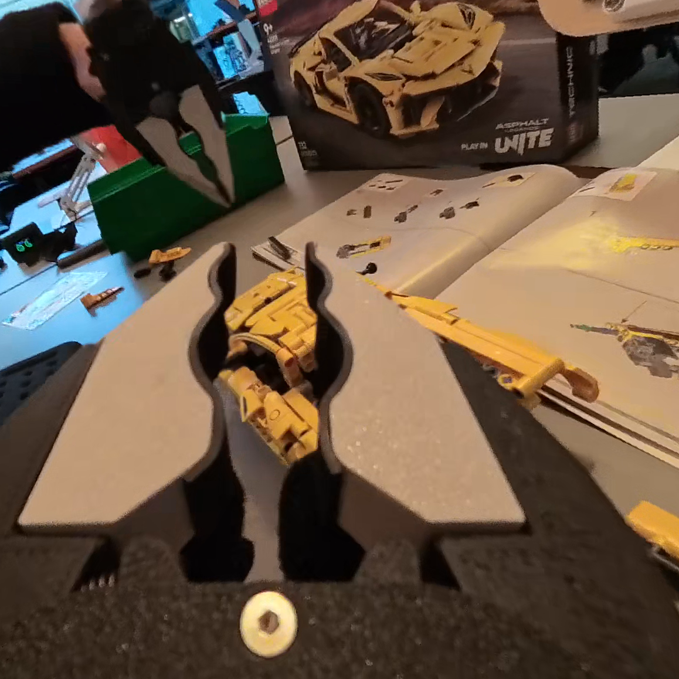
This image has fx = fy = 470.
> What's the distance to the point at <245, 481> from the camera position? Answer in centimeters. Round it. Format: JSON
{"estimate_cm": 27}
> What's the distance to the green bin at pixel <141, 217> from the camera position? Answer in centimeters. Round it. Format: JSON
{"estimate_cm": 61}
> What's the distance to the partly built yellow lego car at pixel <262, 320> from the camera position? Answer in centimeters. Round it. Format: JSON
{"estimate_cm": 27}
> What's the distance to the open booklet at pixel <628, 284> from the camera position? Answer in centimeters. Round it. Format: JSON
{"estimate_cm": 29}
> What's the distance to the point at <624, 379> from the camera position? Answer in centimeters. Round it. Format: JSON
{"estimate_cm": 25}
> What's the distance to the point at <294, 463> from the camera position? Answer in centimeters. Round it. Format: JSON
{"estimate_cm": 25}
